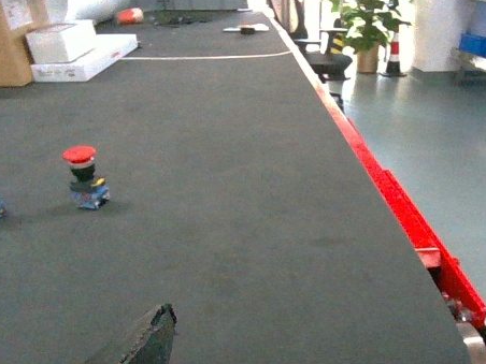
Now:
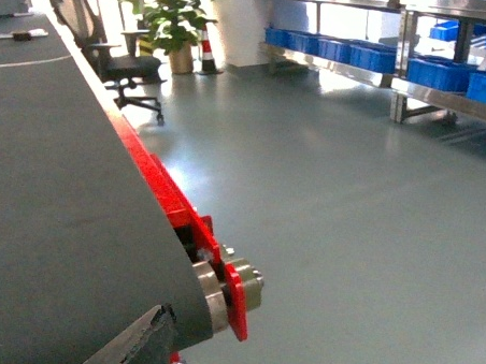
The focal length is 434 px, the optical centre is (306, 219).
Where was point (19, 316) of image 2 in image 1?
[278, 345]
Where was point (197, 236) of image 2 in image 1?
[452, 286]
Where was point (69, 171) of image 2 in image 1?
[304, 176]
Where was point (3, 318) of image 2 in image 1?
[263, 343]
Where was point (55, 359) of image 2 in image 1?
out of view
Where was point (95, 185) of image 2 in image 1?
[332, 198]
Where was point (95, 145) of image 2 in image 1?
[325, 151]
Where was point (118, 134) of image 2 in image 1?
[348, 141]
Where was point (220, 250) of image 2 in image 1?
[484, 311]
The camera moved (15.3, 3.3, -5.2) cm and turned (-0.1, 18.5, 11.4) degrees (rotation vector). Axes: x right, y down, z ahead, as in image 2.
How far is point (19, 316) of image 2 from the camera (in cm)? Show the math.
In image 1: (278, 345)
Lens distortion: small
Without the rotation = (278, 345) rotated by (0.1, -18.5, -11.4) degrees = (158, 370)
Shift in x = 158 − 19 = 139 px
Pixels from centre = 158 − 306 = -148 px
Depth = (focal length × move right − pixels from centre × move ahead) ÷ shift = (434 × 15.3 − (-148) × (-5.2)) ÷ 139 = (6640.2 − 769.6) ÷ 139 = 5870.6 ÷ 139 = 42.2 cm
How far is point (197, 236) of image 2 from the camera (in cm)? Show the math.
In image 1: (452, 286)
Lens distortion: small
Without the rotation = (452, 286) rotated by (0.1, -18.5, -11.4) degrees = (317, 266)
Shift in x = 317 − 197 = 120 px
Pixels from centre = 317 − 306 = 11 px
Depth = (focal length × move right − pixels from centre × move ahead) ÷ shift = (434 × 15.3 − 11 × (-5.2)) ÷ 120 = (6640.2 − (-57.2)) ÷ 120 = 6697.4 ÷ 120 = 55.8 cm
